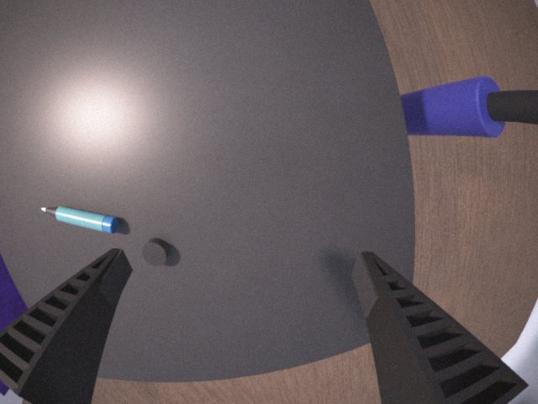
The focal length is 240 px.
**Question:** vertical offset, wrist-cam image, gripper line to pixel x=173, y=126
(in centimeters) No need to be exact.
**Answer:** 3 up

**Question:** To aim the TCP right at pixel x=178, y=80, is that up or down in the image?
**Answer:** up

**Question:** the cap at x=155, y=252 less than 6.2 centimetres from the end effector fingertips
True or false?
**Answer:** False

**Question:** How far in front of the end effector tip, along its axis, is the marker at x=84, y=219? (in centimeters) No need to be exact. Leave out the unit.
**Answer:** 9

